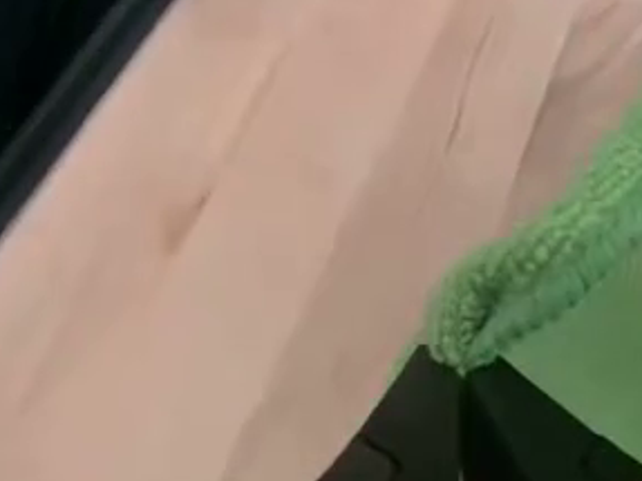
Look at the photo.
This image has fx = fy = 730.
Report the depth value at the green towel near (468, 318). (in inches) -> The depth is 4.0 in.
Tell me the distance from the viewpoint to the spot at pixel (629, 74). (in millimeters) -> Roughly 258 mm from the viewpoint.
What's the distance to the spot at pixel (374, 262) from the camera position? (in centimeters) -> 23.3 cm from the camera.
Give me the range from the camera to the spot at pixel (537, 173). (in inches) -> It's about 9.5 in away.
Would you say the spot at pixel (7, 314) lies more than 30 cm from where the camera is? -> nope
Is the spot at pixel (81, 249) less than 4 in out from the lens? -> nope
